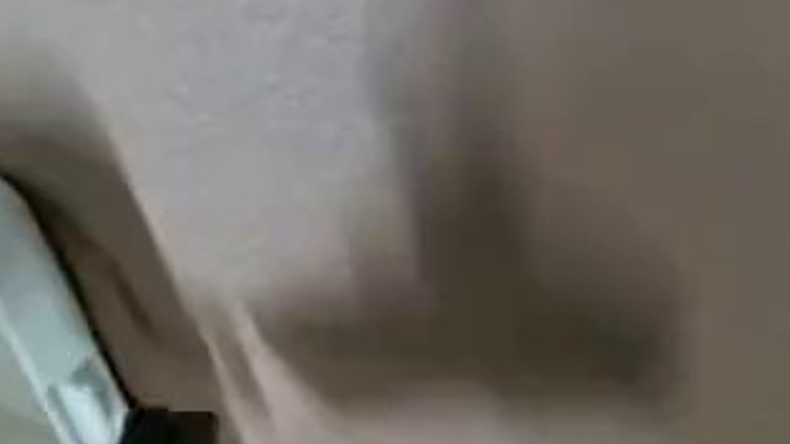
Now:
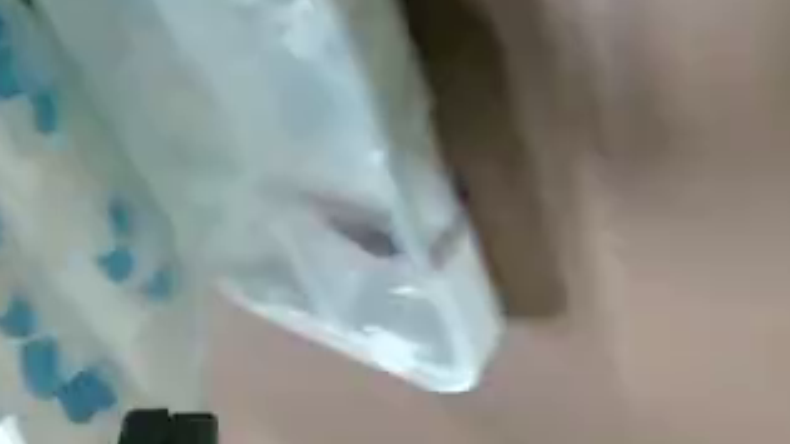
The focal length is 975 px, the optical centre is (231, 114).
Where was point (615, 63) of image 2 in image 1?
[203, 312]
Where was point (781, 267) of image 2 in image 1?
out of view
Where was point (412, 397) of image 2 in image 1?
out of view
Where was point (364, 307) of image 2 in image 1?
out of view
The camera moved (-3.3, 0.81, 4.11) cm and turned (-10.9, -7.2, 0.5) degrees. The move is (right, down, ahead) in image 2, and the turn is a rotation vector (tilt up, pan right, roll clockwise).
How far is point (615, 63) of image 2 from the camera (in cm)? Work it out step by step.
In image 1: (203, 312)
Lens distortion: small
With the camera's turn undone = (203, 312) rotated by (10.9, 7.2, -0.5) degrees = (326, 124)
Disparity in x = 326 - 615 = -289 px
Pixels from centre = 326 - 231 = 95 px
Depth = (focal length * move right - pixels from centre * move ahead) / disparity = (975 * (-3.3) - 95 * 4.11) / (-289) = (-3217.5 - 390.45) / (-289) = -3607.95 / (-289) = 12.5 cm
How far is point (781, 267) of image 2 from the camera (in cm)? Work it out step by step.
In image 1: out of view, so can't triangulate
Depth by eye: about 12.9 cm
